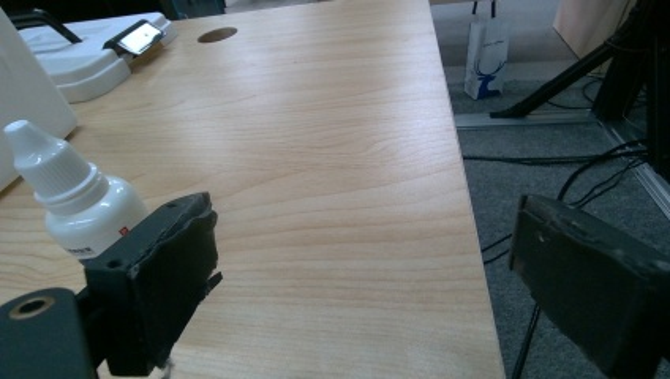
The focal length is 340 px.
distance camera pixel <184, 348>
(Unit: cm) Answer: Around 12.8cm.
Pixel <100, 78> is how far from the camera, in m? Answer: Around 0.322m.
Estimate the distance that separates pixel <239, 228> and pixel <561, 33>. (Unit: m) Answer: Around 1.898m.
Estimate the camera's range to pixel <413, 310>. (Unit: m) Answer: Around 0.127m.
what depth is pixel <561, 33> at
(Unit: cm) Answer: Around 155.1cm.
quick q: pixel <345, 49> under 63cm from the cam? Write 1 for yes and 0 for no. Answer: 1
